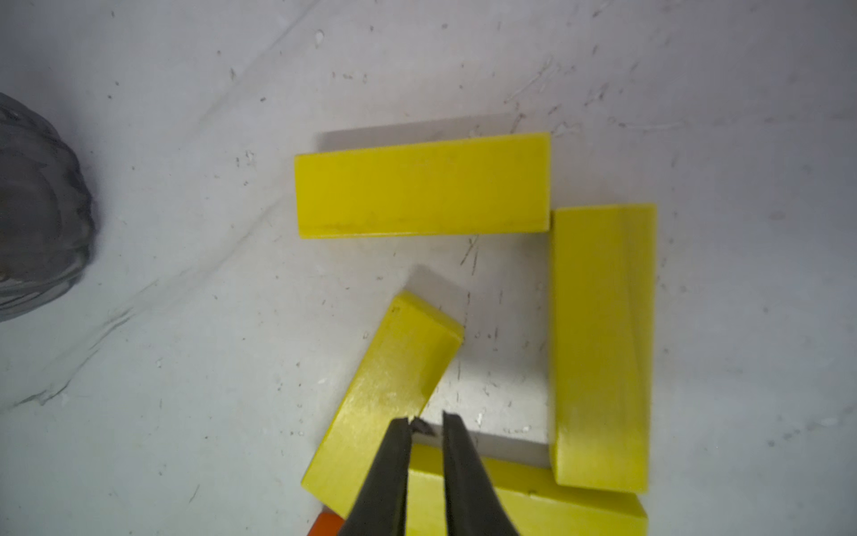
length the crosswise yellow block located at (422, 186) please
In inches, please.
3.5
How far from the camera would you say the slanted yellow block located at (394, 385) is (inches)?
4.5
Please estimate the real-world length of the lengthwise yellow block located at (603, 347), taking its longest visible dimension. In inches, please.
3.5
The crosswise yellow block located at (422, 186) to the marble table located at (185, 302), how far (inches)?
5.2
